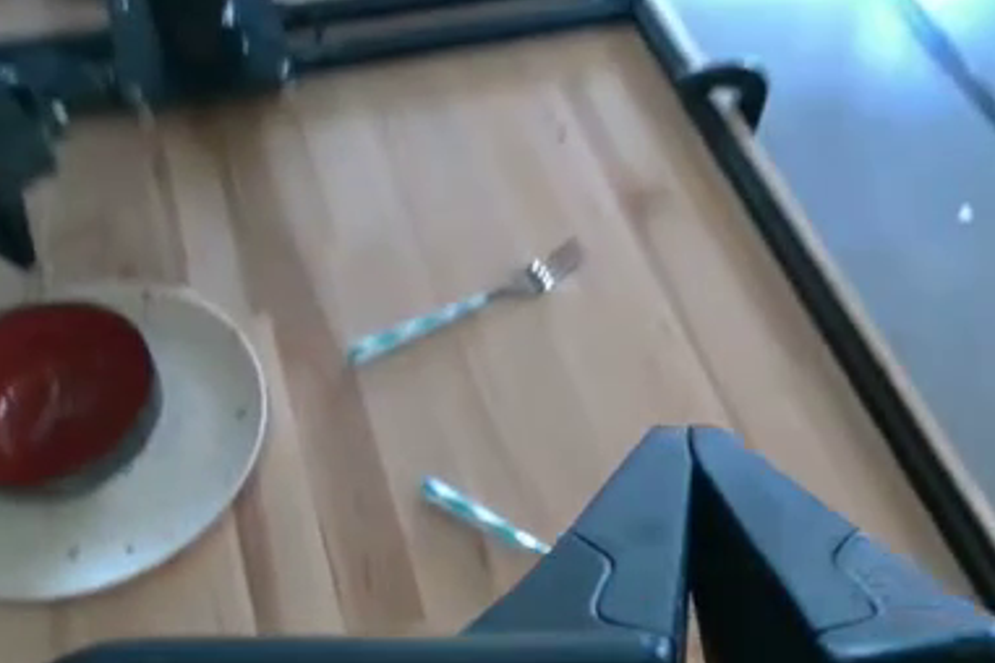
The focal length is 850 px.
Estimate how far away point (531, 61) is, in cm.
74.8
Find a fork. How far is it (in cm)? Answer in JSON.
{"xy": [549, 270], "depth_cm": 62.6}
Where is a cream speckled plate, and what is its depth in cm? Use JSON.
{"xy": [19, 549], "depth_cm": 47.0}
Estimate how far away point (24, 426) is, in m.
0.469
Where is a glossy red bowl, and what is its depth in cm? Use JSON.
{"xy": [32, 418], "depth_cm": 47.2}
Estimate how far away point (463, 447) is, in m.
0.540
